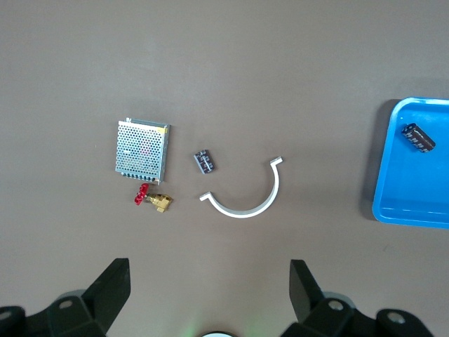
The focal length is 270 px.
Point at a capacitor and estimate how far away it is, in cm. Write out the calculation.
Position in the image: (419, 137)
Edges: (405, 125), (430, 150)
Span in pixels = sqrt((430 - 405)^2 + (150 - 125)^2) = 35 px
Actual span ≈ 6.9 cm
Distance = focal length * actual span / span in pixels = 270 * 6.9 / 35 = 53.2 cm
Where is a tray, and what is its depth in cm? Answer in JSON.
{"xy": [392, 203], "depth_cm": 60.0}
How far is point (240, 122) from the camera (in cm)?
58.6
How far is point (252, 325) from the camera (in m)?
0.690
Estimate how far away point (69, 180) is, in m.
0.637
